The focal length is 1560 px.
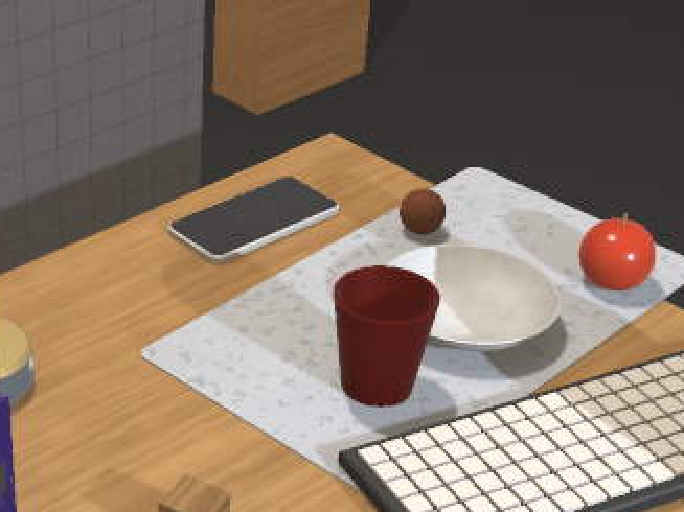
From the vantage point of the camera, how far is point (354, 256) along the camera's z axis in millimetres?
1340

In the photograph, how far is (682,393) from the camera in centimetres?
117.7

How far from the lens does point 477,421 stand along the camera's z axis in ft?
3.707

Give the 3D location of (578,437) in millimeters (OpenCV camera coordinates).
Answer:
(167, 130, 1125)

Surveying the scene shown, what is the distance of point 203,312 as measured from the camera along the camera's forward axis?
49.38 inches

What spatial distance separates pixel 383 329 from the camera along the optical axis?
3.649 feet

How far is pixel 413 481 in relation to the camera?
1.070 meters

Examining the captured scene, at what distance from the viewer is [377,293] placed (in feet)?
3.871

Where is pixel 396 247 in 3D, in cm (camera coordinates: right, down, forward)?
(4.6, -0.7, 135.6)

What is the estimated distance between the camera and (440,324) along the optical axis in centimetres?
125.3

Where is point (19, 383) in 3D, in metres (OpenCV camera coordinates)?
(-0.236, 0.093, 1.127)

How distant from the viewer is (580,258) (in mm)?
1312
